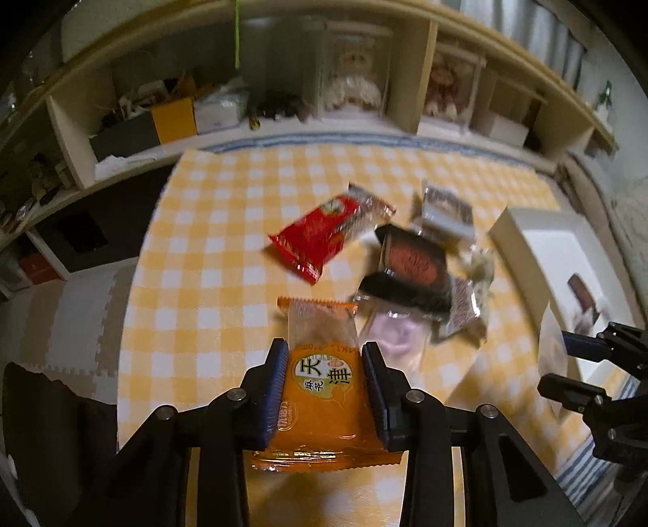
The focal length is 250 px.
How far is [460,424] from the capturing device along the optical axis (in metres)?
0.065

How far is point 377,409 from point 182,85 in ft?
1.812

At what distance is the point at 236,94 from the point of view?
1.256 ft

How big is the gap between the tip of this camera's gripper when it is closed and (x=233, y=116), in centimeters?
42.7

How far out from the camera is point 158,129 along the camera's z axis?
1.057 feet

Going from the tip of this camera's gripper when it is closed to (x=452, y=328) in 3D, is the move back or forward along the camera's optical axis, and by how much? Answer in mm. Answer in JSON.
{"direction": "forward", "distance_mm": 71}

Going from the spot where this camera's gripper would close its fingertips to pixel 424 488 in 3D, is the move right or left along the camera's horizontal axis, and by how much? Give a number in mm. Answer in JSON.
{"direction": "right", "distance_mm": 24}

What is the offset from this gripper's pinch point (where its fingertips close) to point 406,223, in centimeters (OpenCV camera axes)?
(9.9, -10.3, 15.3)

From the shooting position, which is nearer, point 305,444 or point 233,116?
point 305,444

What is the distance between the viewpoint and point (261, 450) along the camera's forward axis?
6.4 centimetres

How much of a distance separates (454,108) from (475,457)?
0.570m

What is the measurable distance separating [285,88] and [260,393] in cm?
62.7

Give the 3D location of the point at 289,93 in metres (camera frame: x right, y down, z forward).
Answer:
(-0.079, -0.444, 0.474)

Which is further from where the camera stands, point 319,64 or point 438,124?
point 438,124

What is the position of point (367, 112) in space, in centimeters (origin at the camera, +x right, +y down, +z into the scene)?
(8.0, -30.3, 37.9)

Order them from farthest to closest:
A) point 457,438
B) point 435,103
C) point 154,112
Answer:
1. point 435,103
2. point 154,112
3. point 457,438

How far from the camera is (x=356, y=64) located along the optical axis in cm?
31.1

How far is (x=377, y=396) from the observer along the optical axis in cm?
8.1

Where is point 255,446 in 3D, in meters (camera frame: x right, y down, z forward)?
(-0.021, 0.050, 0.064)

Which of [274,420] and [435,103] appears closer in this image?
[274,420]

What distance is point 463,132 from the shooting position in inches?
16.31

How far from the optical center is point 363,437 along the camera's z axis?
8.0 cm

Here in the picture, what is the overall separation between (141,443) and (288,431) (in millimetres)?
53

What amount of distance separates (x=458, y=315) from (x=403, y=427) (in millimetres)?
169

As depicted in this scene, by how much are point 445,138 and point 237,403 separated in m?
0.526

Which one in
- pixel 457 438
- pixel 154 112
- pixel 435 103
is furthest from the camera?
pixel 435 103

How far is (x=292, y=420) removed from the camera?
0.279ft
